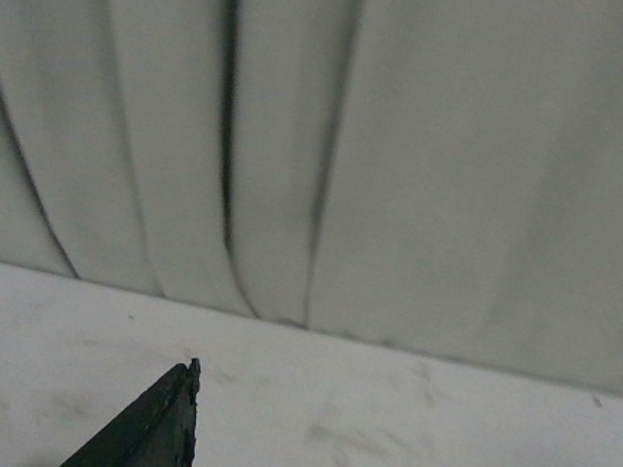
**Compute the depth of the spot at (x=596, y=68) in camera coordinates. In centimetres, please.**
28.5

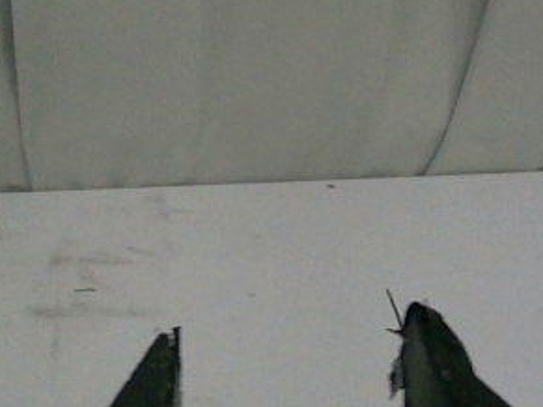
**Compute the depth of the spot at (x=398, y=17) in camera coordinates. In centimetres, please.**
54.2

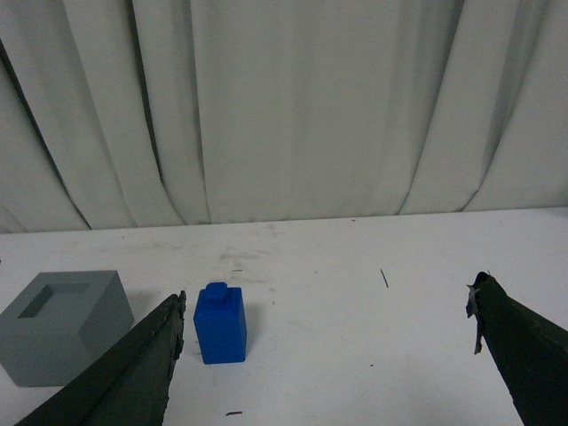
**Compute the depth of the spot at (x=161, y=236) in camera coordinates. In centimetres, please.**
59.8

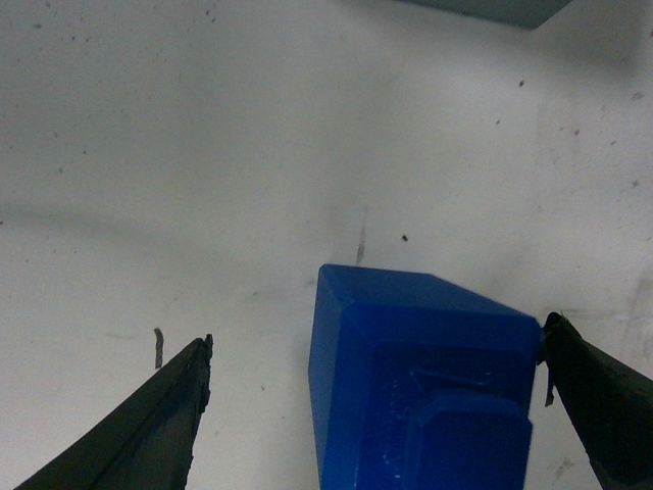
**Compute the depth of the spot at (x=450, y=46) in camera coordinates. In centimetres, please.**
15.1

